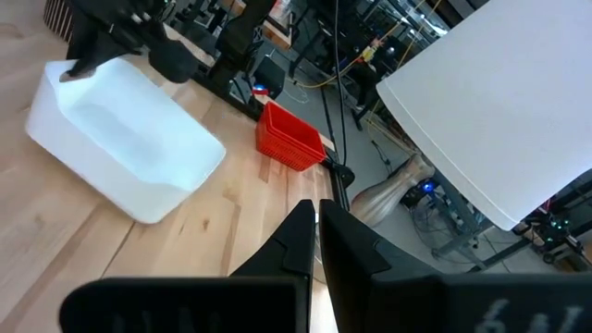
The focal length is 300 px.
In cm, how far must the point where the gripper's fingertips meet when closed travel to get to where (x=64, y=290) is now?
29.2

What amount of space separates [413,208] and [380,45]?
2.096m

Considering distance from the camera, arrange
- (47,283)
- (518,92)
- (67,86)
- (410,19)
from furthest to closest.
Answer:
(410,19), (67,86), (518,92), (47,283)

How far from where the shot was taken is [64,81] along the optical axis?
338 millimetres

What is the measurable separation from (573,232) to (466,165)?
13.036 feet

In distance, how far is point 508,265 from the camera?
137.44 inches

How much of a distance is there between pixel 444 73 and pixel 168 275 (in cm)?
38.6

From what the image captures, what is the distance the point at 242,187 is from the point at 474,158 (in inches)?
14.16

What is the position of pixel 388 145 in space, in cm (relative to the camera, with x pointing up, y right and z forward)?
(30.8, 148.4, 478.1)

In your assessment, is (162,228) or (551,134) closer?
(551,134)

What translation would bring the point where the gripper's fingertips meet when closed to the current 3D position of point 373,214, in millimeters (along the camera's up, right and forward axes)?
(-58, 112, 360)

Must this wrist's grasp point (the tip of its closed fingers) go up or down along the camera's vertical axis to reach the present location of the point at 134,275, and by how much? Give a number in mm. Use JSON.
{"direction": "down", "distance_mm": 99}

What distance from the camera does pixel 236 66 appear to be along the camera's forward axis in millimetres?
681

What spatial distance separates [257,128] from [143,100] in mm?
294

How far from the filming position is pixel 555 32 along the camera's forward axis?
11.14 inches

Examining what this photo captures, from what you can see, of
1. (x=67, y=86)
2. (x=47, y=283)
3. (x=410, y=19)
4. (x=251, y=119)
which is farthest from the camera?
(x=410, y=19)

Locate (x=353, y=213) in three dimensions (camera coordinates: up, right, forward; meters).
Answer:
(-0.077, 0.095, 0.484)

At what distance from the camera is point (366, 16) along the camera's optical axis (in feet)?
13.036

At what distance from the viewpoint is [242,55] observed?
0.645 m

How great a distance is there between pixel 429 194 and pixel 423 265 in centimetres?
388.4

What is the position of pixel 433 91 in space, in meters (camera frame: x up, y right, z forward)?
(0.083, 0.156, 0.337)

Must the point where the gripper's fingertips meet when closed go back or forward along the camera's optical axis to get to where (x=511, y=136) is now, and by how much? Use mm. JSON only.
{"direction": "forward", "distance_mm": 193}

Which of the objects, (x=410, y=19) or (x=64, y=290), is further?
(x=410, y=19)

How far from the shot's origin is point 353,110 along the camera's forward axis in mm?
4777

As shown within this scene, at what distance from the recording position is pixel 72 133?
308 millimetres

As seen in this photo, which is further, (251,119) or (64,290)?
(251,119)

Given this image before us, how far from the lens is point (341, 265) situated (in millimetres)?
76
